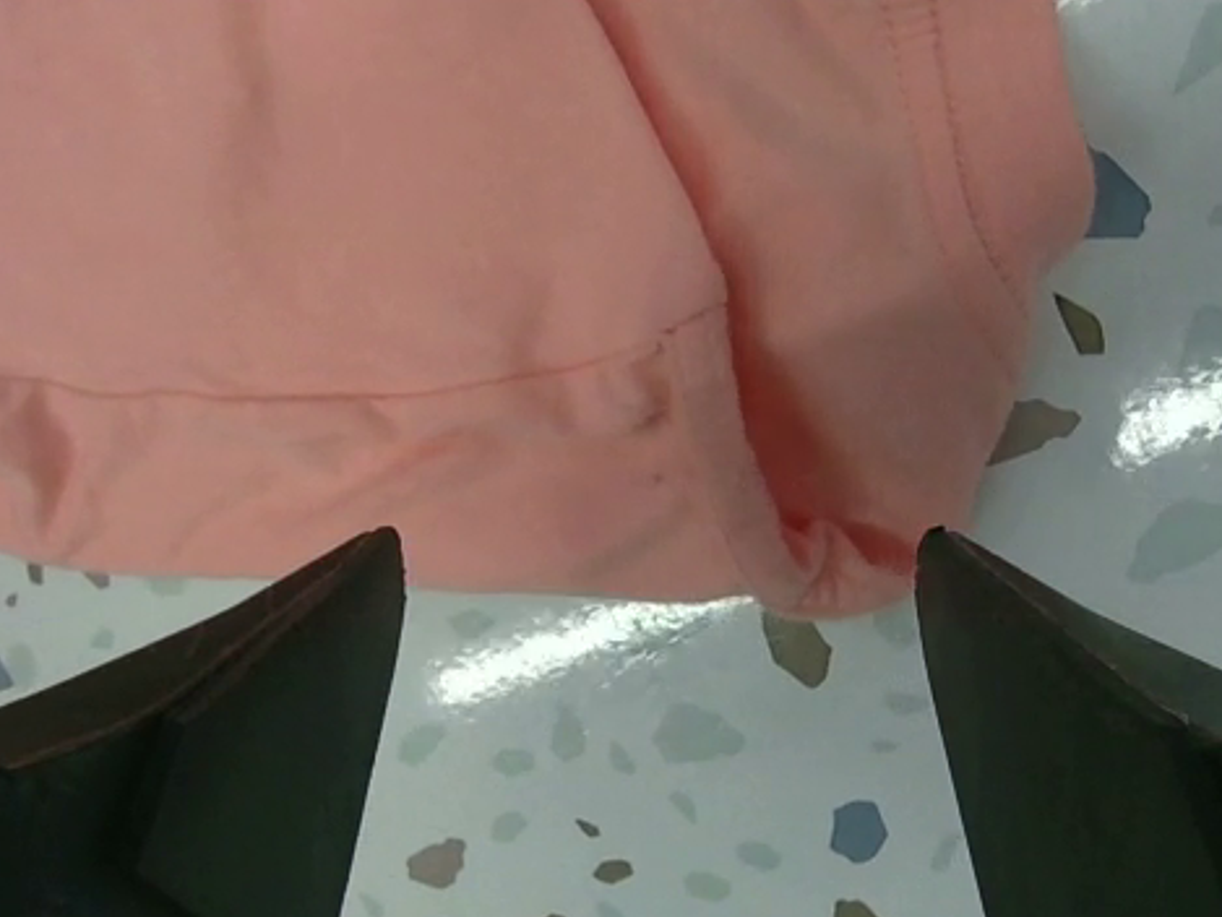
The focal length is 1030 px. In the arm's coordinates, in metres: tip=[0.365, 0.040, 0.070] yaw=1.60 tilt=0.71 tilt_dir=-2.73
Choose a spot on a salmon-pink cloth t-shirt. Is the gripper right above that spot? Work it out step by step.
Salmon-pink cloth t-shirt: pixel (561, 186)
Going straight down, the gripper lands at: (731, 483)
Offset right in the image ≈ -0.037 m
Offset up in the image ≈ 0.053 m
Image right, in the arm's axes = (cos(yaw), sin(yaw)) = (cos(1.60), sin(1.60)) = (-0.029, 1.000)
Image up, in the arm's axes = (-sin(yaw), cos(yaw)) = (-1.000, -0.029)
Move = offset right × image right + offset up × image up = -0.037 × (-0.029, 1.000) + 0.053 × (-1.000, -0.029) = (-0.052, -0.039) m
New position = tip + move = (0.365, 0.040) + (-0.052, -0.039) = (0.313, 0.001) m
Length of the move = √((-0.052)² + (-0.039)²) = 0.065 m
Lined up (within 0.02 m)? 0.065 ≥ 0.02, so no
